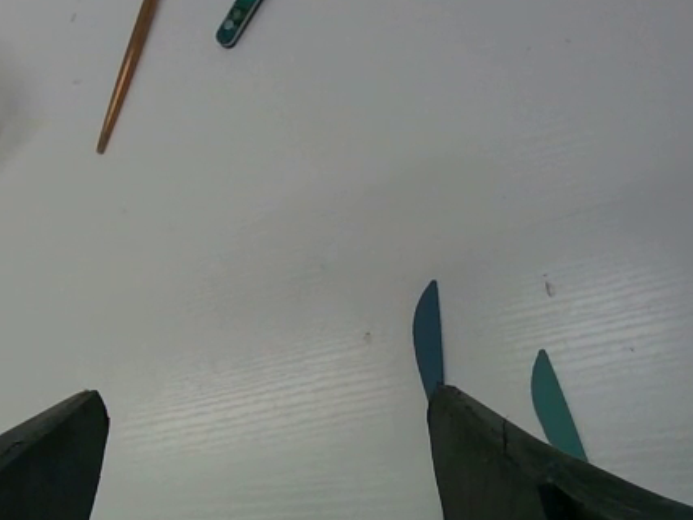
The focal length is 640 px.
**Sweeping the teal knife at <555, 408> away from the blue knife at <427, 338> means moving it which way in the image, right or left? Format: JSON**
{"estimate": "right"}

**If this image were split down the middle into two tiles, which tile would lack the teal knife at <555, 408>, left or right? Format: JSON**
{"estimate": "left"}

